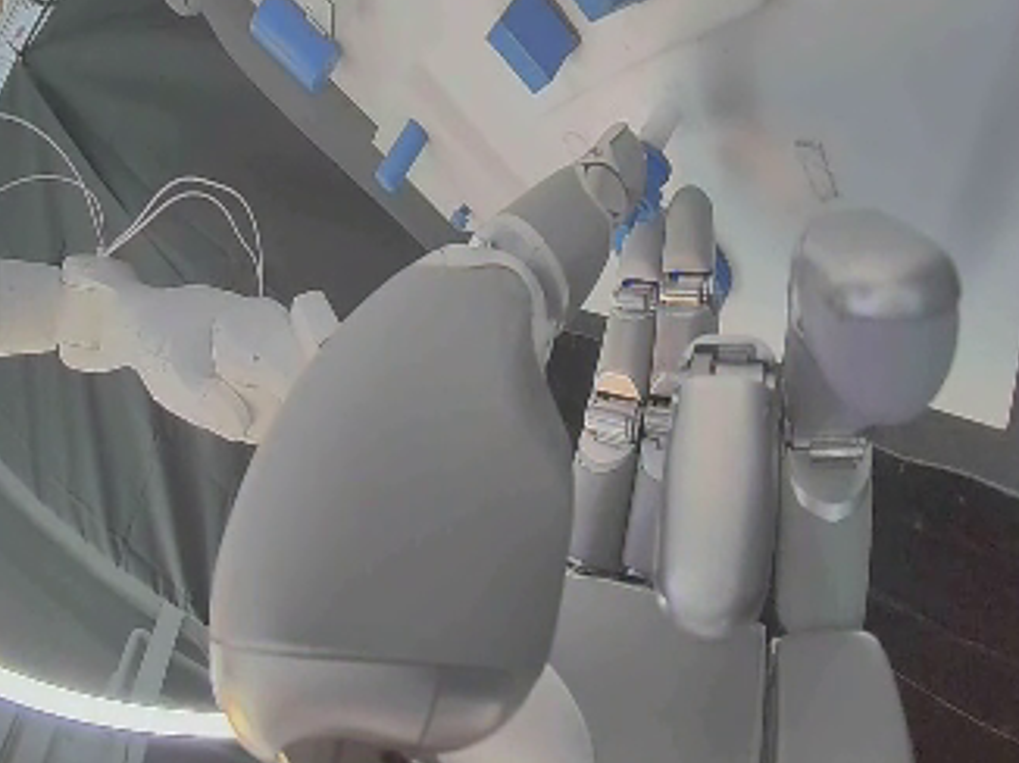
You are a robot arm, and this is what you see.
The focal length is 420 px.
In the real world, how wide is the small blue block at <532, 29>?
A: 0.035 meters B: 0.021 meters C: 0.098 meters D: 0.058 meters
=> B: 0.021 meters
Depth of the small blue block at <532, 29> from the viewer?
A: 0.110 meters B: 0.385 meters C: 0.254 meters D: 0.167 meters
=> A: 0.110 meters
